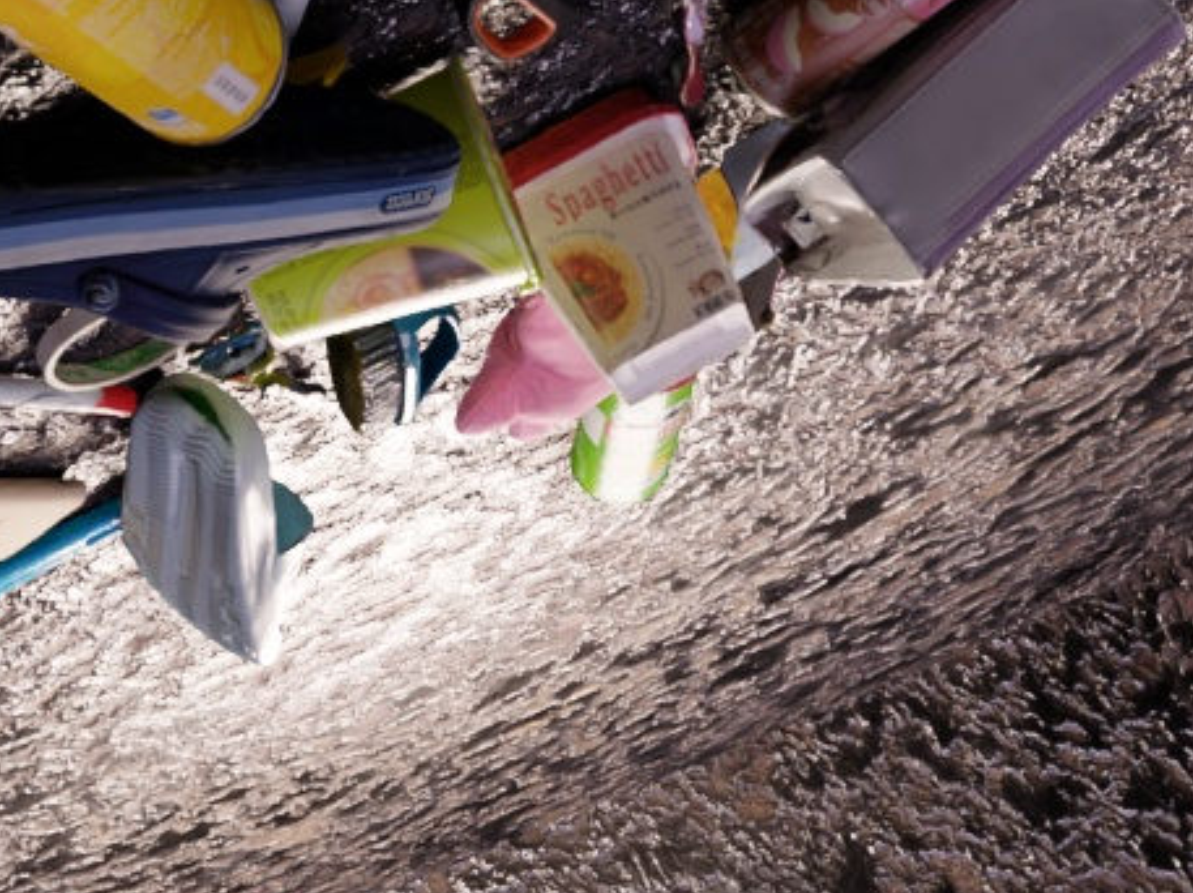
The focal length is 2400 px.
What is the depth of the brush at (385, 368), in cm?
128.4
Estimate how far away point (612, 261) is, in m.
1.153
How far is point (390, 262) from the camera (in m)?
1.010
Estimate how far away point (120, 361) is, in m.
1.151
